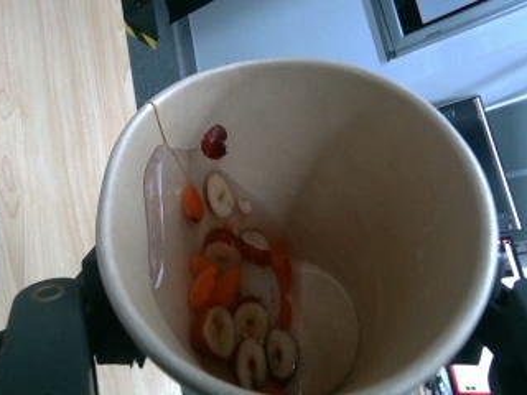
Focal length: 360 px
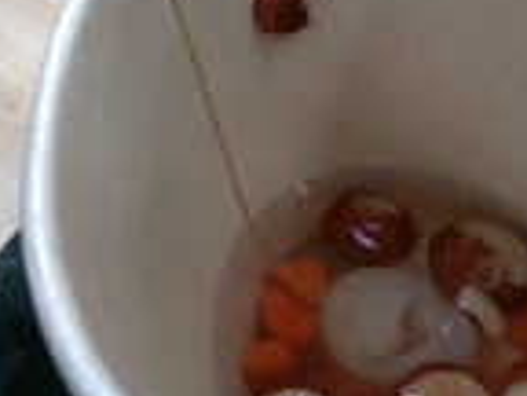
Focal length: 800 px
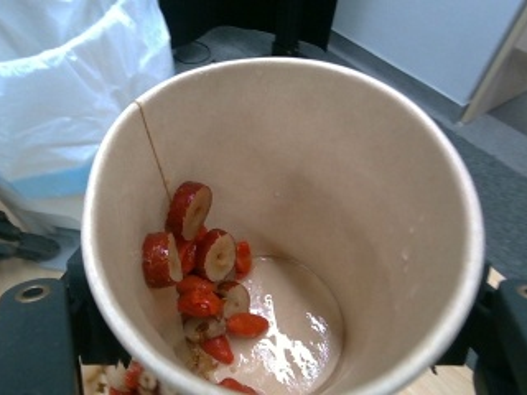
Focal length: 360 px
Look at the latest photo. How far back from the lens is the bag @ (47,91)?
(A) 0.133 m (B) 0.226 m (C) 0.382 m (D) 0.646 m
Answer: (B)
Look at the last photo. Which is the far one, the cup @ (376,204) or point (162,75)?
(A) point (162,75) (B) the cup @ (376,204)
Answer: (A)
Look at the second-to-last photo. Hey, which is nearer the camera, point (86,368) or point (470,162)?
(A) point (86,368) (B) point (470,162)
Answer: (A)
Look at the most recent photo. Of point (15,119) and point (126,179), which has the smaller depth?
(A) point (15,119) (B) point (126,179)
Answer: (B)
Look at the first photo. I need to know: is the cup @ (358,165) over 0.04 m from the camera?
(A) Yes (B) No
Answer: (A)
